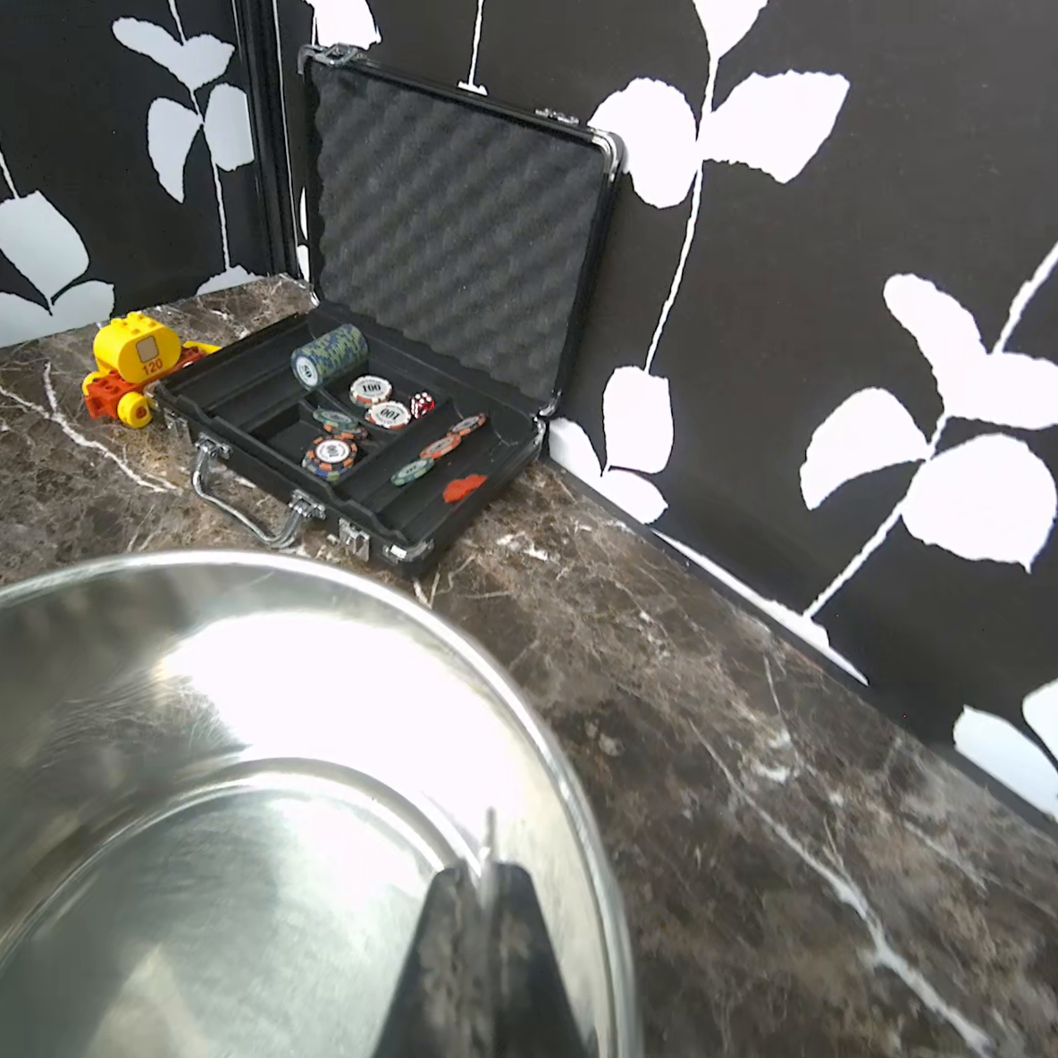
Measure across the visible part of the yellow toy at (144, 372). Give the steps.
Physical size ≈ 8.8 cm
Edges: (122, 423), (165, 325)
Size in pixels = sqrt((165 - 122)^2 + (423 - 325)^2) = 107 px
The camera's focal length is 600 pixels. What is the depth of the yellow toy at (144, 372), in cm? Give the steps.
Distance = focal length * physical size / size in pixels = 600 * 8.8 / 107 = 49.3 cm
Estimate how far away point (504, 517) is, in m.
0.510
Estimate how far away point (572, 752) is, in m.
0.377
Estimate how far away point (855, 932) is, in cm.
32.7
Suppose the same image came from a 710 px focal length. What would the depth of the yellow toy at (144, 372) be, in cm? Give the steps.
Distance = focal length * physical size / size in pixels = 710 * 8.8 / 107 = 58.4 cm
